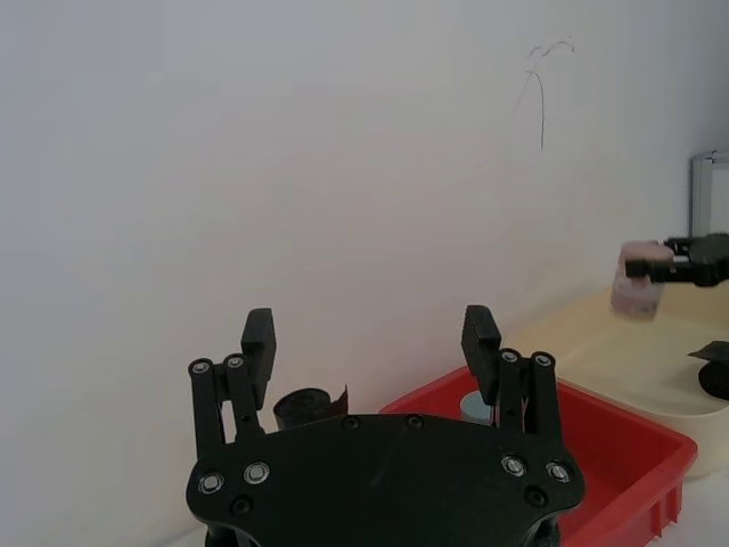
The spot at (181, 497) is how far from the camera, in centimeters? 47.2 centimeters
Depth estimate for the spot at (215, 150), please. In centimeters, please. 44.1 centimeters
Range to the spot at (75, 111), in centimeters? 38.1 centimeters
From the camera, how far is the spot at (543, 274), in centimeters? 70.3 centimeters
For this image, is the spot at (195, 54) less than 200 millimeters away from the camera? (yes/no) no
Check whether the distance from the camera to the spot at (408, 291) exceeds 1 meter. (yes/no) no
